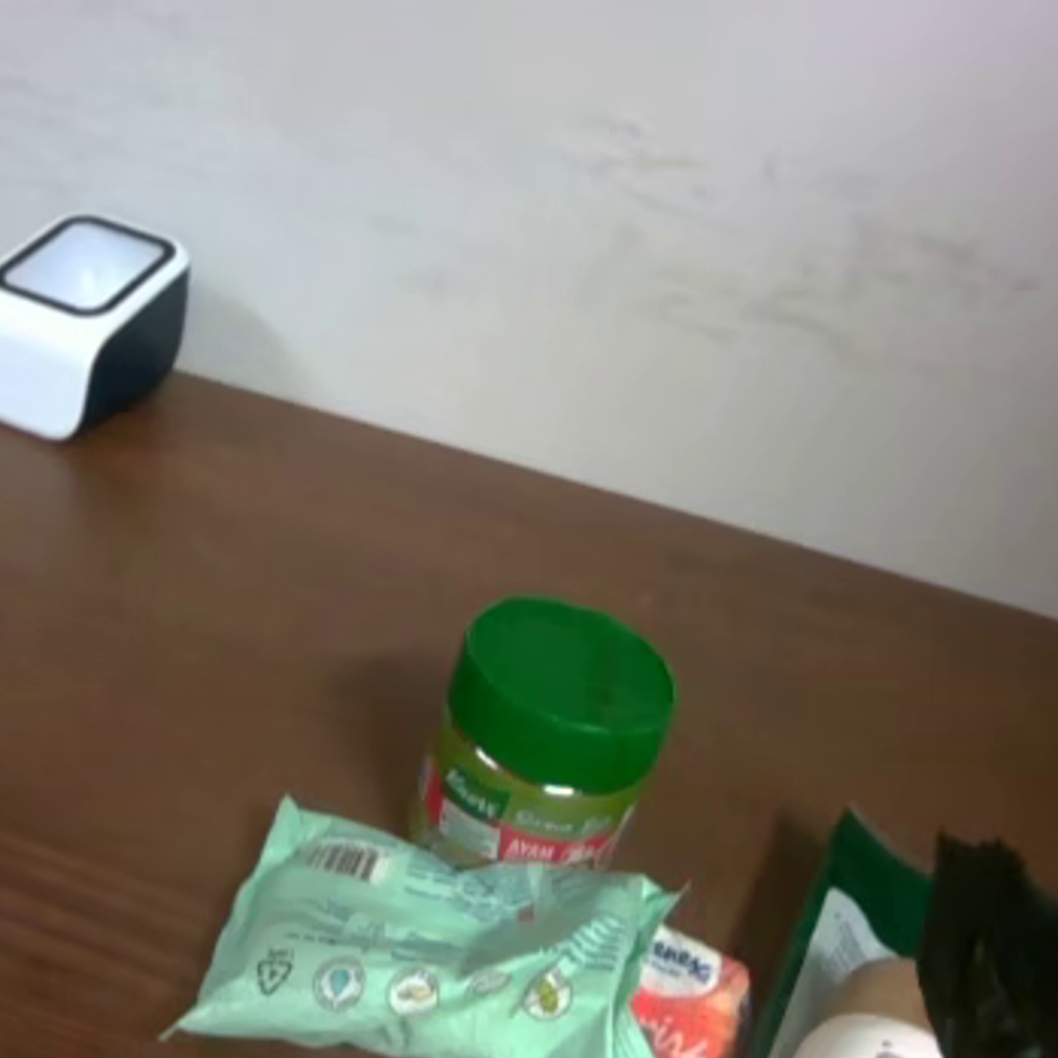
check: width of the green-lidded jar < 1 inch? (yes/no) no
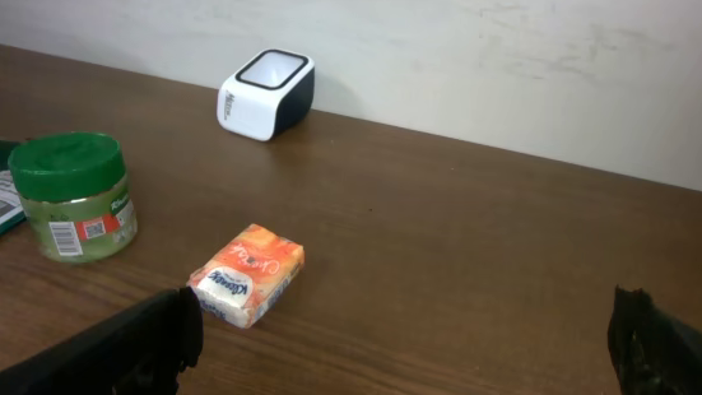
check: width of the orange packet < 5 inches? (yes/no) yes
